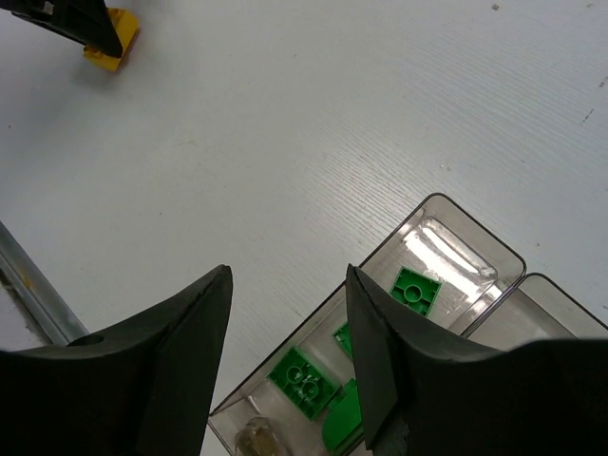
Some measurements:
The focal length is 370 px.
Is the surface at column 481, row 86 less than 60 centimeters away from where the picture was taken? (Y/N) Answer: Y.
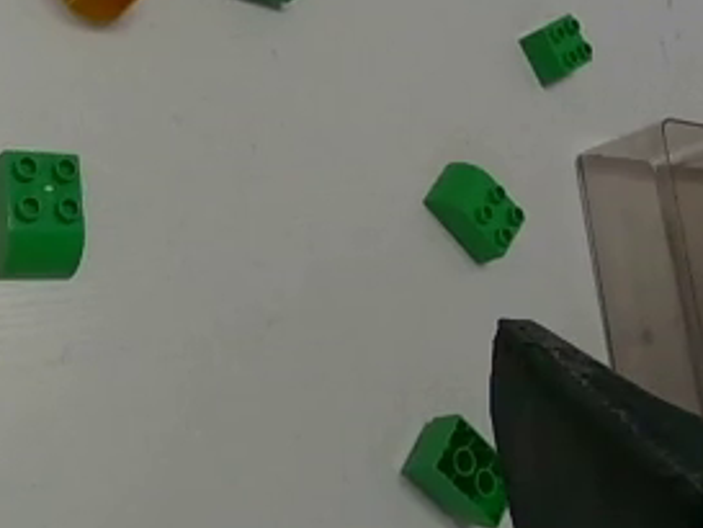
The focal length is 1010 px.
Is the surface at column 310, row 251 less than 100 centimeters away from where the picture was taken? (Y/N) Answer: Y.
